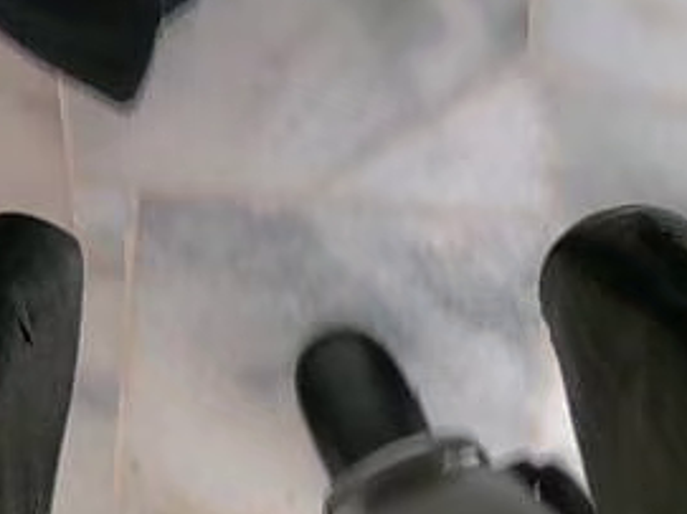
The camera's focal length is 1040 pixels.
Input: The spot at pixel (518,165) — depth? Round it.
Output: Looking through the camera, the spot at pixel (518,165) is about 26 inches away.
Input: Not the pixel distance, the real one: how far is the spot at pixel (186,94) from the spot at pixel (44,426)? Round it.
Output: Going straight from the spot at pixel (186,94) to the spot at pixel (44,426) covers 23 inches.
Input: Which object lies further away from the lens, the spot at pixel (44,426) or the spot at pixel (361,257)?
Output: When the spot at pixel (44,426) and the spot at pixel (361,257) are compared by camera distance, the farther is the spot at pixel (361,257).
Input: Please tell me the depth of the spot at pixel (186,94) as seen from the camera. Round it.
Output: The spot at pixel (186,94) sits 25 inches from the camera.
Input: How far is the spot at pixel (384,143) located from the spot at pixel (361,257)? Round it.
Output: The distance separating the spot at pixel (384,143) and the spot at pixel (361,257) is roughly 3 inches.
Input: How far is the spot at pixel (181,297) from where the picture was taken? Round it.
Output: From the look of it, the spot at pixel (181,297) is 26 inches from the camera.
